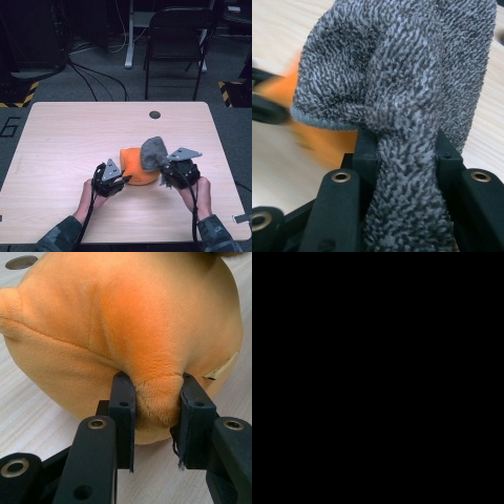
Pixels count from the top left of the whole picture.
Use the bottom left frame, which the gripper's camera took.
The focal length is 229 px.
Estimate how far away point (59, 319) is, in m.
0.088
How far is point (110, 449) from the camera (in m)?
0.060
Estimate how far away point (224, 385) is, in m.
0.178
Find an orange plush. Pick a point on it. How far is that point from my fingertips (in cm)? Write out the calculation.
Where the fingertips would meet: pixel (151, 393), depth ≈ 11.4 cm
Orange plush: pixel (120, 331), depth ≈ 8.3 cm
Forward = object depth - fingertip depth = 8.3 - 11.4 = -3.1 cm
Right of the fingertips ≈ -1.4 cm
Down from the fingertips ≈ -2.5 cm
Total distance = √(forward² + right² + down²) = √((-3.1)² + (-1.4)² + (-2.5)²) = 4.2 cm
